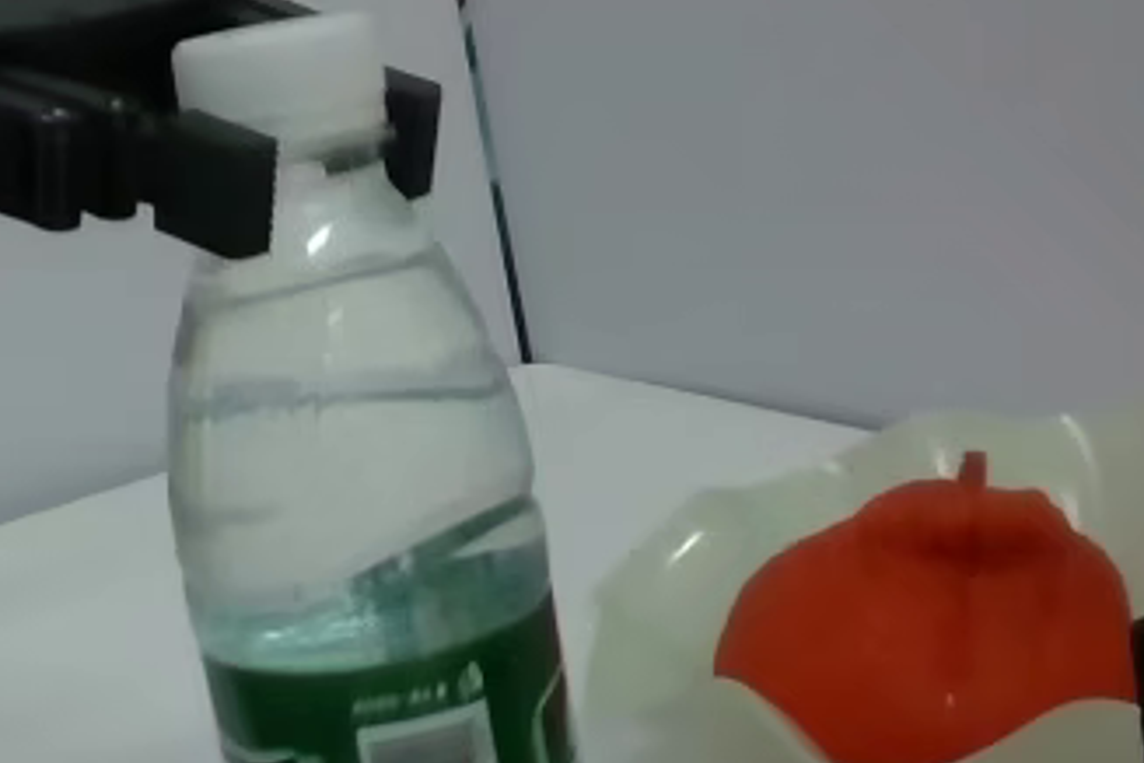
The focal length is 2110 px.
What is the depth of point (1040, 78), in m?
0.658
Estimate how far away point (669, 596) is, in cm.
52.4
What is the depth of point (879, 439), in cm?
56.2
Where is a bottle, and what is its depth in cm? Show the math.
Pixel: (379, 705)
Edge pixels: (192, 621), (546, 556)
Span in the image = sqrt((546 - 192)^2 + (621 - 556)^2) = 360 px
True span: about 6.0 cm
Depth = focal length * true span / span in the image = 2110 * 6.0 / 360 = 35.2 cm
